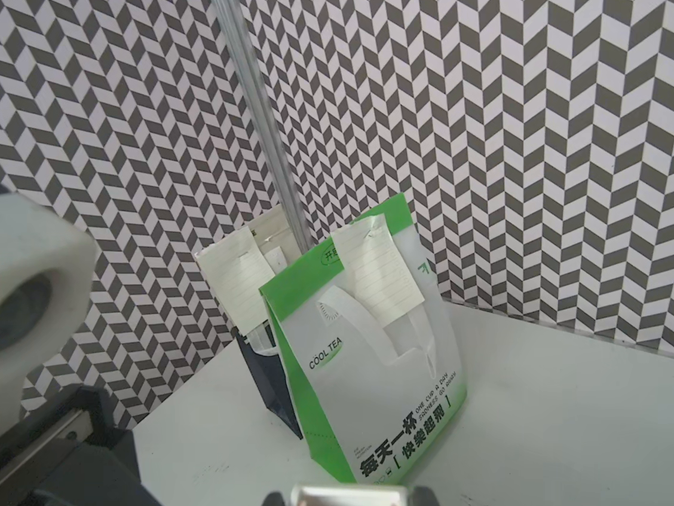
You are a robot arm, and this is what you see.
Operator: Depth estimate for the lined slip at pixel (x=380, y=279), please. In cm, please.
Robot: 41.5 centimeters
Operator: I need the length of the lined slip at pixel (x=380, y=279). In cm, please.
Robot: 10.1 centimeters
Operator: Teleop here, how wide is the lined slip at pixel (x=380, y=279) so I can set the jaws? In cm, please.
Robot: 6.3 centimeters
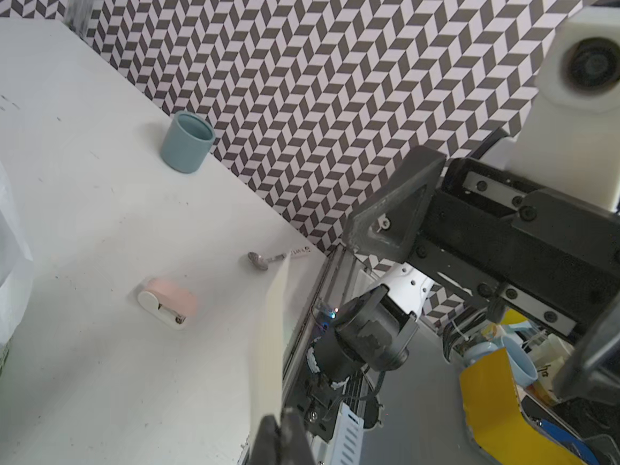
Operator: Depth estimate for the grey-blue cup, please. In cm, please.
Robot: 58.7 centimeters
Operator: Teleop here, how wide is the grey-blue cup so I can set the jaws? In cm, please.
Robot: 7.3 centimeters
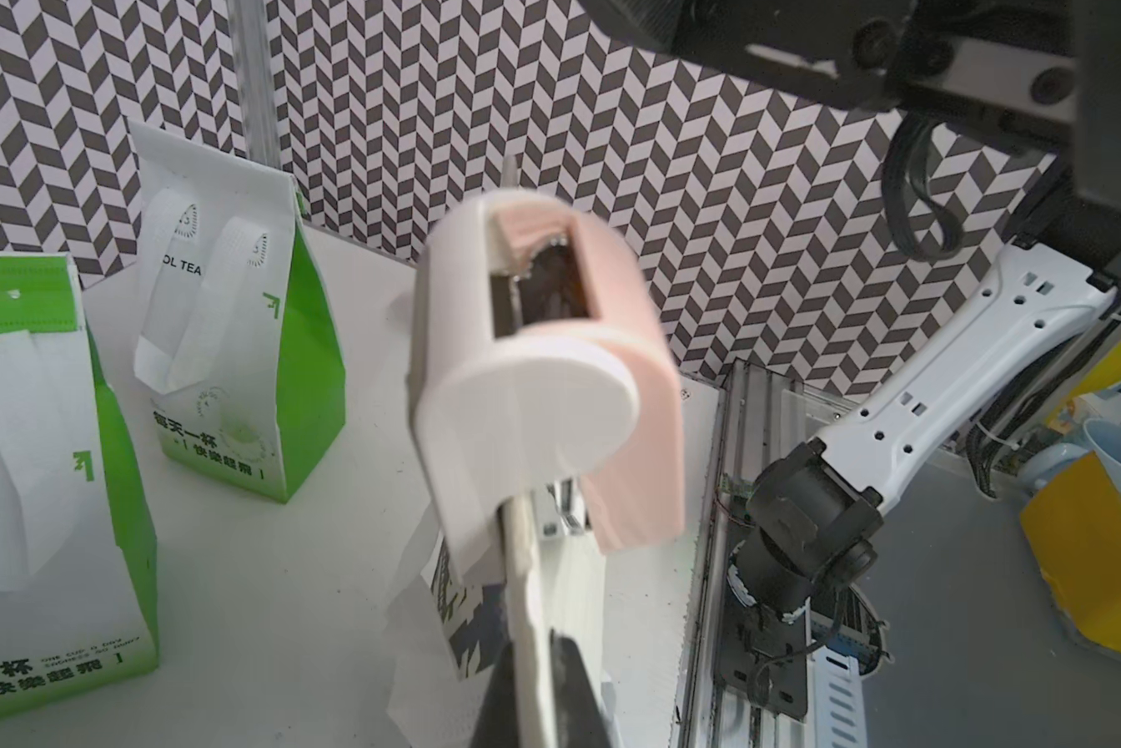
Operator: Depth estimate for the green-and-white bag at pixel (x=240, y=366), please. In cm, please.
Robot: 39.6 centimeters
